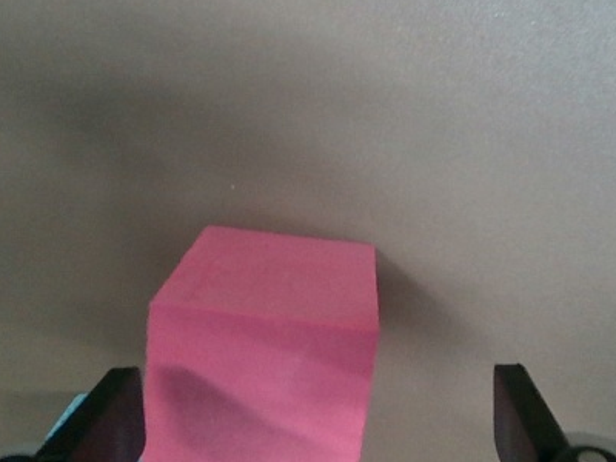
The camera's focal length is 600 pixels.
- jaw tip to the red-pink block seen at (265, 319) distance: 1.1 inches
